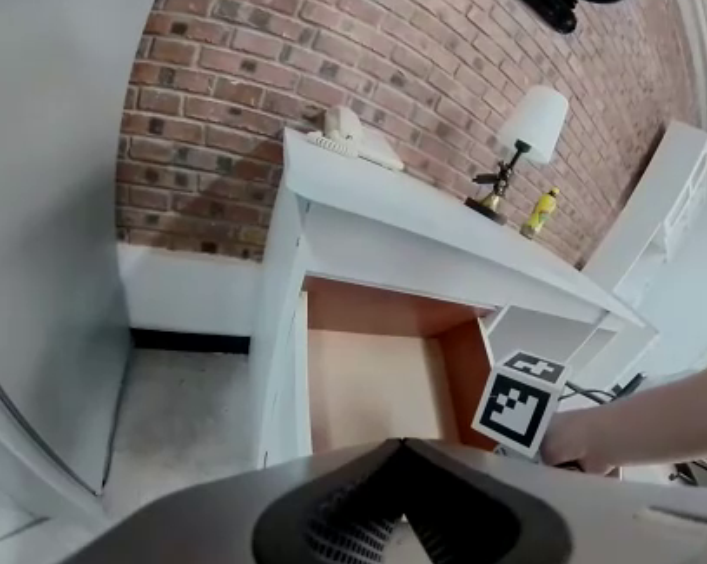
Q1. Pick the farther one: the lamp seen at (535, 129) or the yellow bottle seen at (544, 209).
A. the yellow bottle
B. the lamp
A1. A

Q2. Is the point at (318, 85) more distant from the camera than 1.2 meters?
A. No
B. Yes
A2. A

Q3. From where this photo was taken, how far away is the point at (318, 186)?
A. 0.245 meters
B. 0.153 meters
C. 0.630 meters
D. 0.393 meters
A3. B

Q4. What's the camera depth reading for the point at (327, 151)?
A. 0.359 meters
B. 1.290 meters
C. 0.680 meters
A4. A

